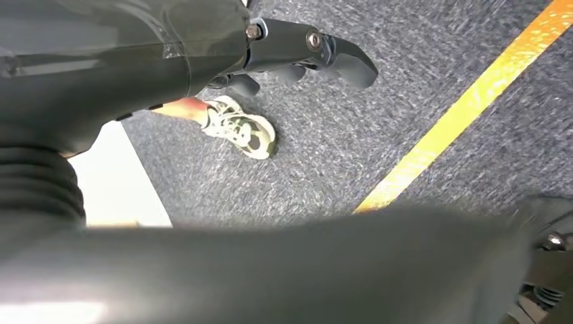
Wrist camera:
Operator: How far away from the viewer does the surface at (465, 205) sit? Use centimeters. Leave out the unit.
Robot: 56.5
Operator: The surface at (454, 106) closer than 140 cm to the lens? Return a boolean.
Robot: true
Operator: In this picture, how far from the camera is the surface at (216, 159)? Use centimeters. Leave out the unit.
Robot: 102.2
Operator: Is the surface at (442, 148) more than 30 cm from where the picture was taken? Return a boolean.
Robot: true
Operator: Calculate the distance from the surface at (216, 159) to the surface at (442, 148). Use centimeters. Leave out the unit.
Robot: 70.6
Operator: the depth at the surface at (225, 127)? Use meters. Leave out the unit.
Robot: 0.870
